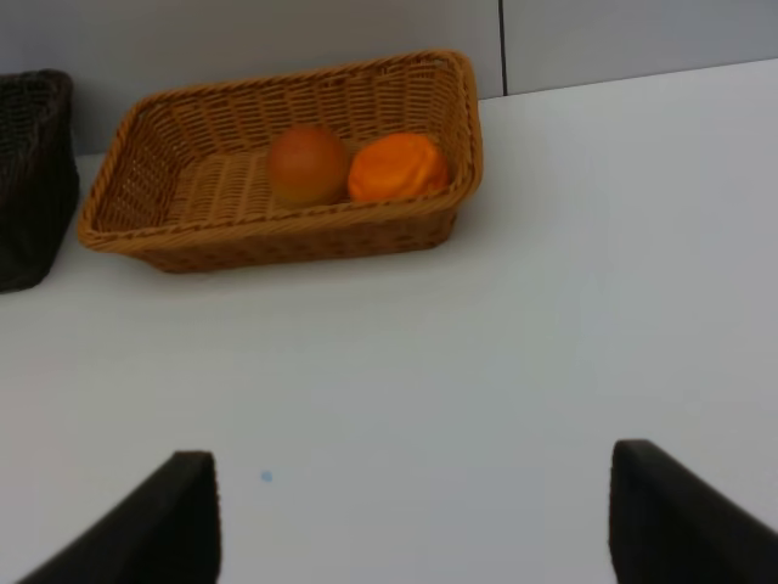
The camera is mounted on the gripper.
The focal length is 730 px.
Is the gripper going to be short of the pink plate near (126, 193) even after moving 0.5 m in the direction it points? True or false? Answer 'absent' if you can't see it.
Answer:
absent
